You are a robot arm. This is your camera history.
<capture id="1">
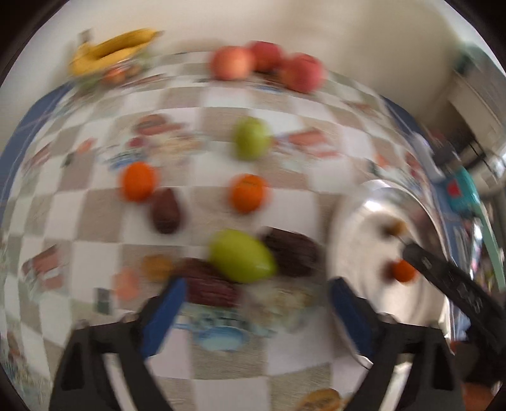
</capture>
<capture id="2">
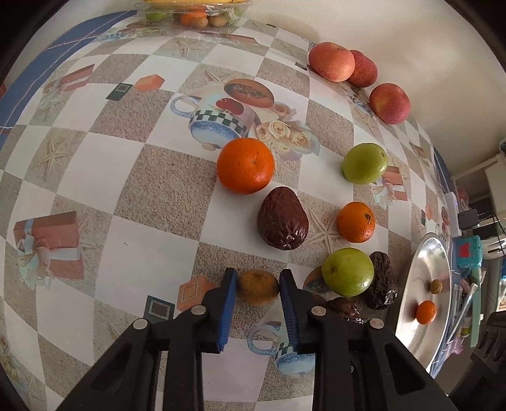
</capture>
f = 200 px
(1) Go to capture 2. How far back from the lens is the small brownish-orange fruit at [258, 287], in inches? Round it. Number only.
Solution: 5
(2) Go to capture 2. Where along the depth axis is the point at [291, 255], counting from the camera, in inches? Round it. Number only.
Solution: 6
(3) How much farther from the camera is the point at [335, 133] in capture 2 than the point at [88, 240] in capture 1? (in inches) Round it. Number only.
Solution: 2
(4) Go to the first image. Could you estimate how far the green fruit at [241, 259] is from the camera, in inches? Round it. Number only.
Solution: 6
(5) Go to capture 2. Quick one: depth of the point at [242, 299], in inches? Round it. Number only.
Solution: 5
